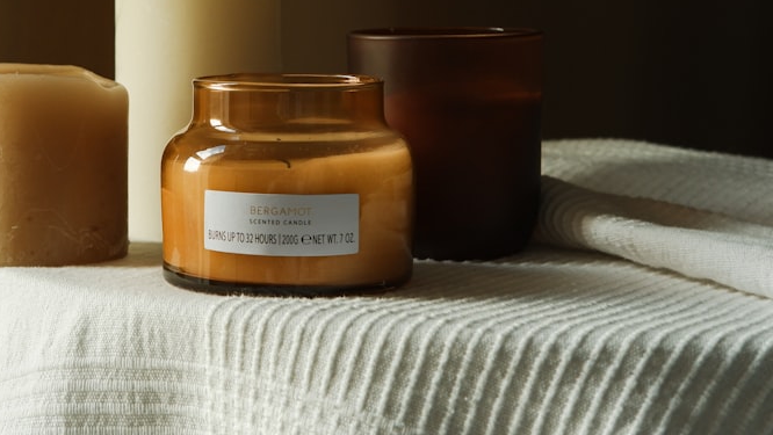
estimated width of the wax inside jar at (289, 191) - 0.085 m.
max dimension of the jar lip at (286, 81) - 0.065 m.
the glass jar base at (271, 289) major axis length - 0.080 m.
foreground pick, the jar rim at (445, 33) vs the glass jar base at (271, 289) - The glass jar base.
the jar rim at (445, 33) overall length - 0.074 m.
